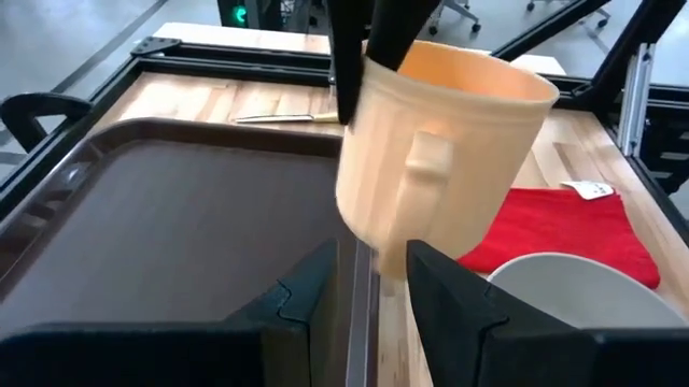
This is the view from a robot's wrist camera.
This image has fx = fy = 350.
* **the handle seen at <425, 177> / the point at <210, 169> distance:** 0.358 metres
* **spatial distance the point at <60, 36> to the point at <276, 187>:** 2.962 metres
* **camera depth of the handle seen at <425, 177>:** 0.136 metres
* **distance the point at <204, 218> to the point at <429, 289>:** 0.344 metres
* **depth of the point at <383, 131>:** 0.142 metres
* **depth diff the point at <60, 36> - the point at <204, 218>:** 2.018 metres
* **the point at <429, 289> distance from viewpoint:** 0.084 metres
* **measured depth of the point at <210, 169>:** 0.432 metres
